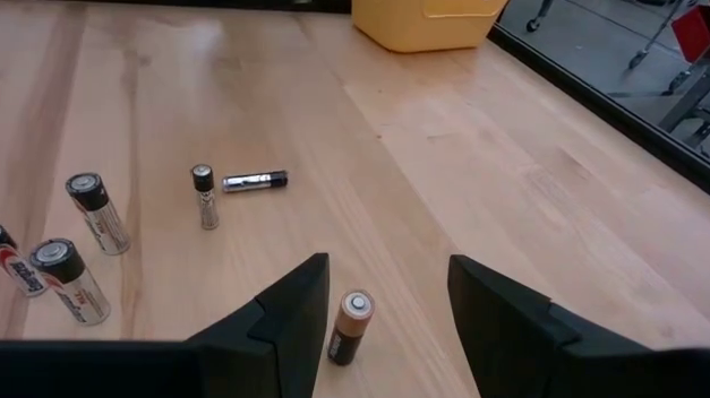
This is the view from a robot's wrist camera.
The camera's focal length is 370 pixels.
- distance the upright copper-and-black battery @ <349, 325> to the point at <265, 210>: 11.6cm.
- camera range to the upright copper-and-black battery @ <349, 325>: 15.1cm.
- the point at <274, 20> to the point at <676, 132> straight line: 296.0cm.
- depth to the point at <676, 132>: 240.4cm.
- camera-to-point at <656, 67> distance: 339.2cm.
